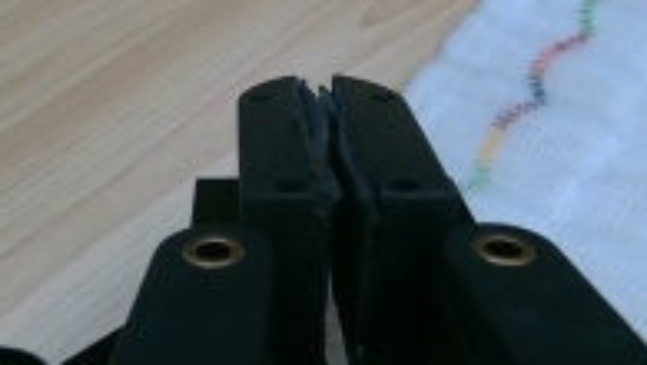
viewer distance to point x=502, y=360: 2.6 inches
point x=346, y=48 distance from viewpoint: 8.4 inches
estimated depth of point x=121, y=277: 6.8 inches
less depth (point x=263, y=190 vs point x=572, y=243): Point x=263, y=190
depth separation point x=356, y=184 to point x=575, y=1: 5.2 inches
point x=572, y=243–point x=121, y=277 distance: 4.4 inches
